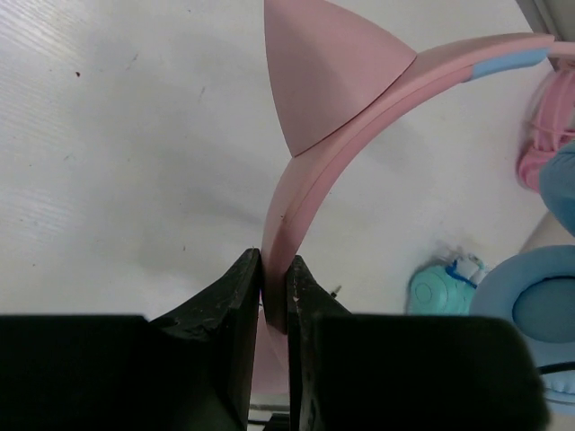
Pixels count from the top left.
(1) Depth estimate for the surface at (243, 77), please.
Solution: 34.8 cm
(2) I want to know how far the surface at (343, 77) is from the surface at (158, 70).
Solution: 25.7 cm
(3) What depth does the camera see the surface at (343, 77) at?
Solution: 11.1 cm
